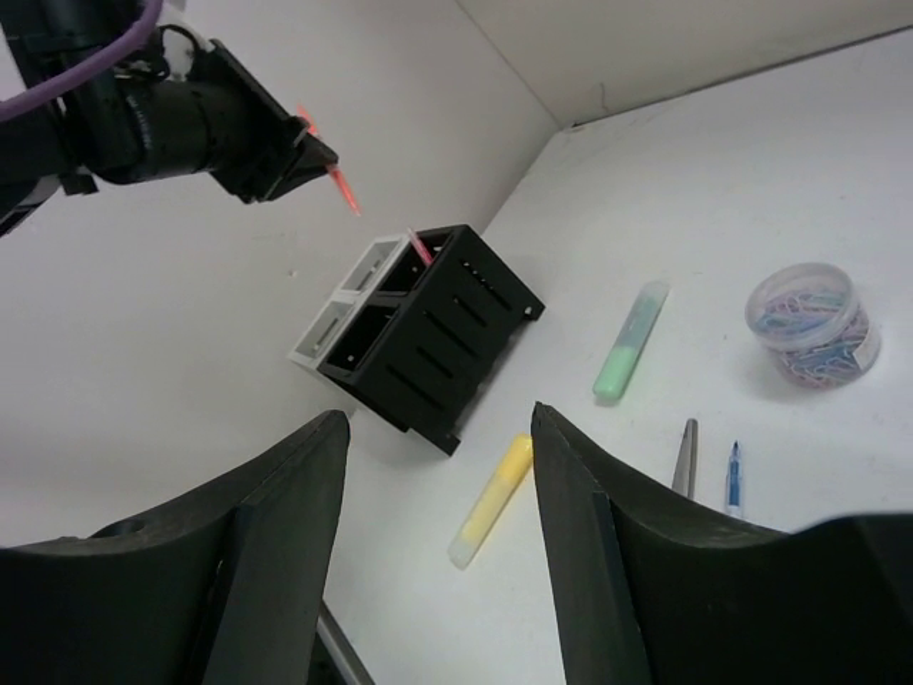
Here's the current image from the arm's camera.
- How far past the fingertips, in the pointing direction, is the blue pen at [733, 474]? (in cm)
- roughly 7.8 centimeters
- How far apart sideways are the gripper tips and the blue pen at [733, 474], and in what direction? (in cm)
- right 17.4 centimeters
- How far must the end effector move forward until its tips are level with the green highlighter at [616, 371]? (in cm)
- roughly 19.0 centimeters
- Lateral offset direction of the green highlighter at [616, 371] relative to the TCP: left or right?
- right
